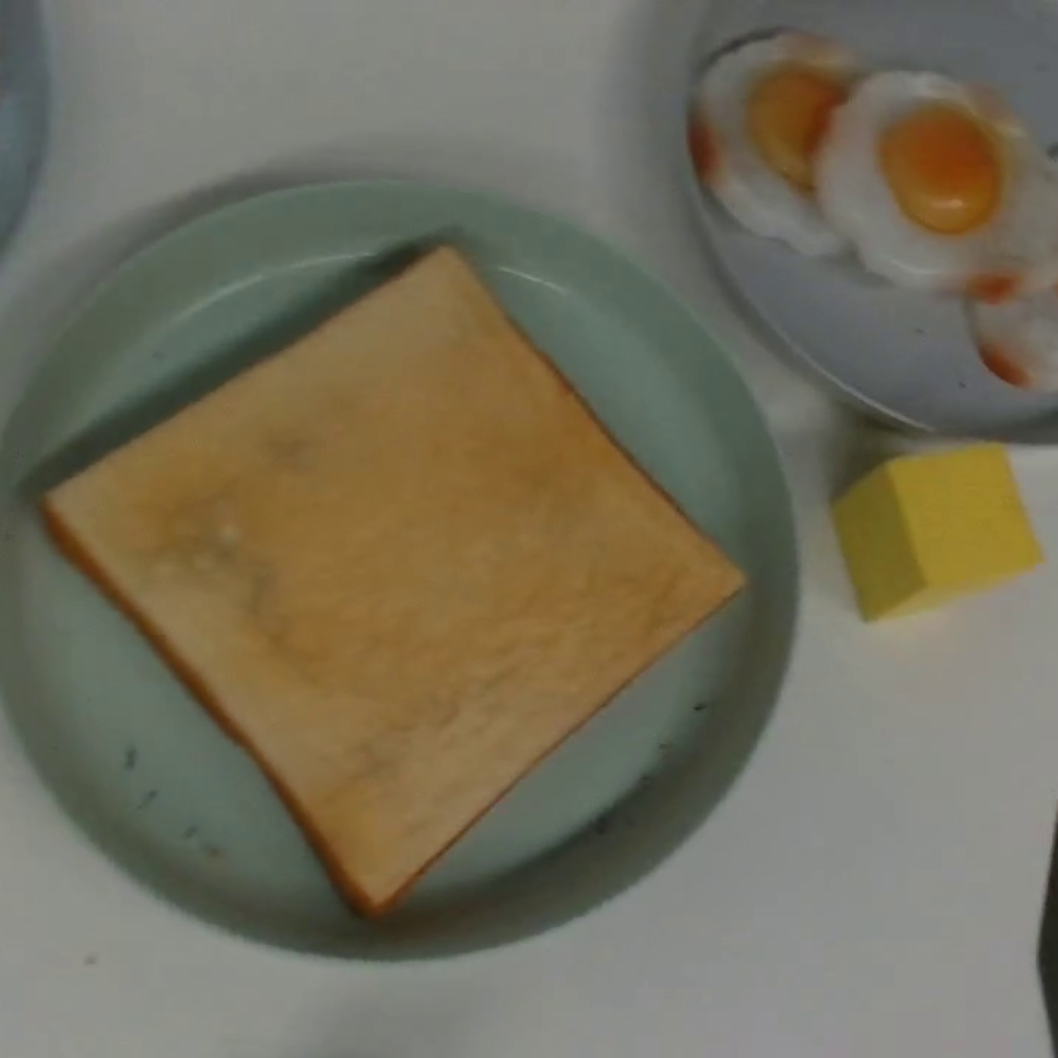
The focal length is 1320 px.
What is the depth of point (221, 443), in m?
0.301
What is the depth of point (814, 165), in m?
0.372
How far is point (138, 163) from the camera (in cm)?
33.6
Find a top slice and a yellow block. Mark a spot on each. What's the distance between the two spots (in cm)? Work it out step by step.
Top slice: at (397, 560), depth ≈ 30.3 cm
Yellow block: at (933, 519), depth ≈ 32.6 cm
Gap in the image plane ≈ 12.8 cm
Depth gap = 32.6 - 30.3 = 2.3 cm
Total distance = sqrt(gap in the image plane^2 + depth gap^2) = sqrt(12.8^2 + 2.3^2) = 13.0 cm
